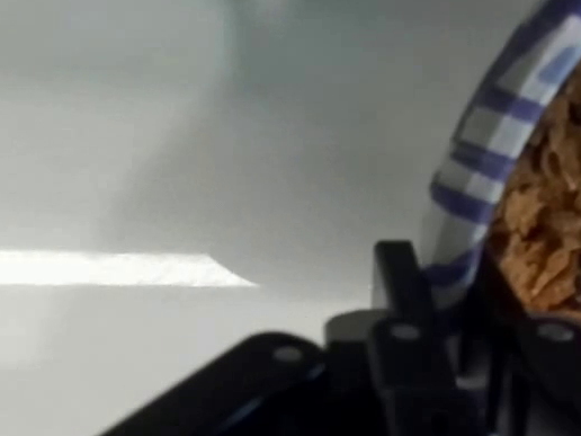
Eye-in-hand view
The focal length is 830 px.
Depth of the point at column 247, row 199 from the viewer? Give it in m. Number only. Answer: 0.239
Tell me the distance from the viewpoint to the point at column 175, row 432. Give it in m. Number only. Answer: 0.102
Compute the depth of the point at column 483, row 400 in camera coordinates. Give it in m. Number only. Answer: 0.139
The point at column 186, row 391 — depth? Give it in m. Number only. Answer: 0.111
The point at column 498, row 14 is how far from the camera? Give it in m. Number only. Answer: 0.256
what is distance of the point at column 7, row 225 to the camera
Give it in m. Number only. Answer: 0.215
please estimate depth for the point at column 366, row 82
Give it in m. Number only. Answer: 0.245
